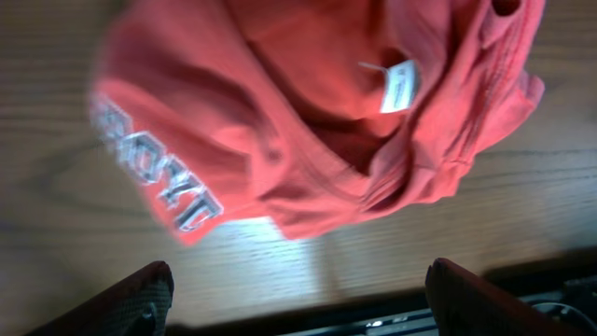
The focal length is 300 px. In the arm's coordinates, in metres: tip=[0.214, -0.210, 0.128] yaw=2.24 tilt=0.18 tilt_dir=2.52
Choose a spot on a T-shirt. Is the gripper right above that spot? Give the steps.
T-shirt: at (247, 87)
Where the gripper would land: (276, 180)
Error right in the image ~ -0.013 m
Error up in the image ~ 0.047 m
Image right, in the arm's axes = (cos(yaw), sin(yaw)) = (cos(2.24), sin(2.24)) = (-0.620, 0.784)
Image up, in the arm's axes = (-sin(yaw), cos(yaw)) = (-0.784, -0.620)
Move = error right * image right + error up * image up = -0.013 * (-0.620, 0.784) + 0.047 * (-0.784, -0.620) = (-0.029, -0.039) m
Target = tip + move = (0.214, -0.210) + (-0.029, -0.039) = (0.185, -0.249) m
Distance to move = sqrt((-0.029)**2 + (-0.039)**2) = 0.049 m
Lined up (within 0.02 m)? 0.049 >= 0.02, so no
